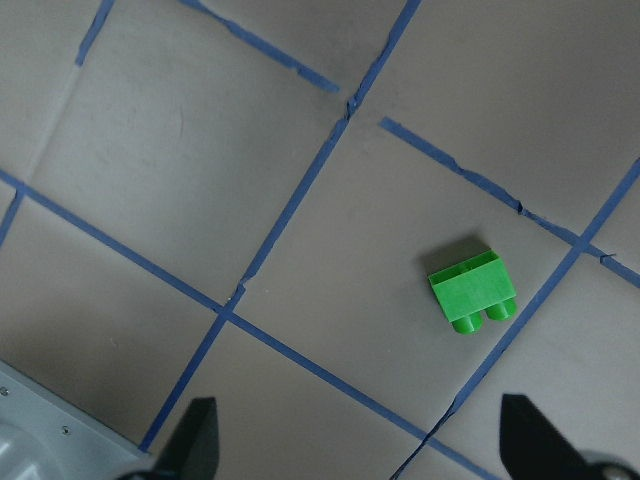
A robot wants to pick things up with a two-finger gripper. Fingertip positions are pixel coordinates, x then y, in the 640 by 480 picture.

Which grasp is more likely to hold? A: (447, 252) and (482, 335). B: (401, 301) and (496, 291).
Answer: A

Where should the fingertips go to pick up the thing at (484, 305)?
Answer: [[430, 309], [517, 272]]

